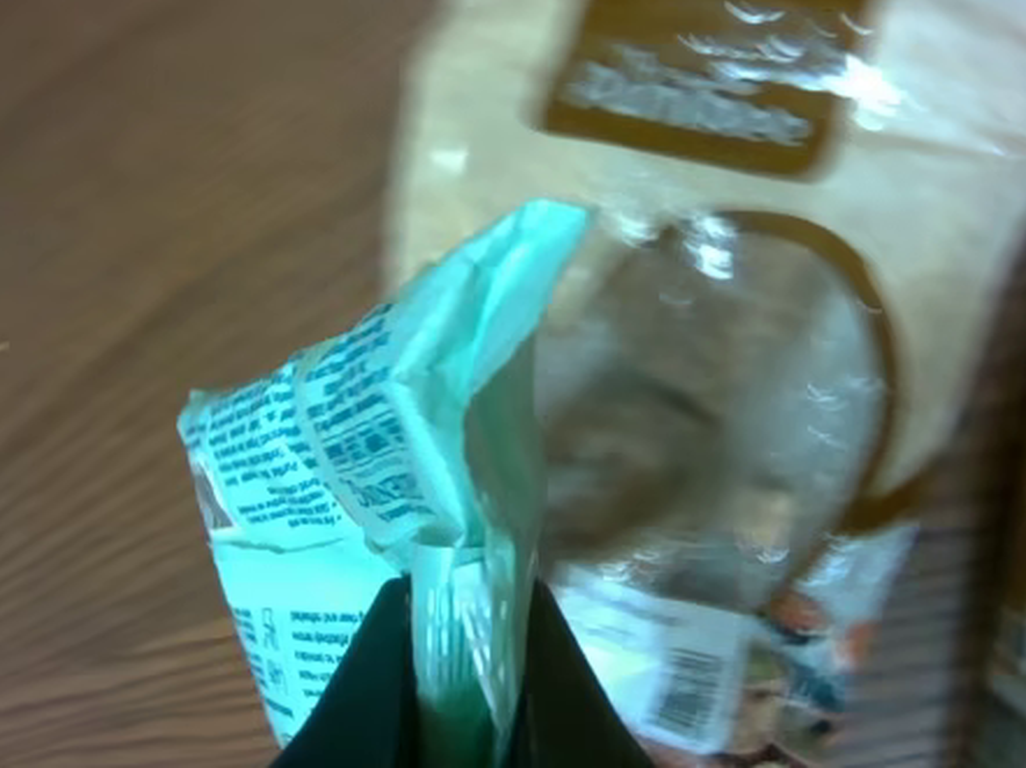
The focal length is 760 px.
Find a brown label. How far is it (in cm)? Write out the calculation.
Position in the image: (709, 75)
Opposite edges: (582, 26), (854, 56)
Size in the image = sqrt((854 - 582)**2 + (56 - 26)**2) = 274 px
True size ~ 6.2 cm
Depth = focal length * true size / size in the image = 760 * 6.2 / 274 = 17.2 cm
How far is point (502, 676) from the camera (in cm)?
6.9
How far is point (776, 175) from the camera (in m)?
0.161
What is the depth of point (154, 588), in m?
0.288
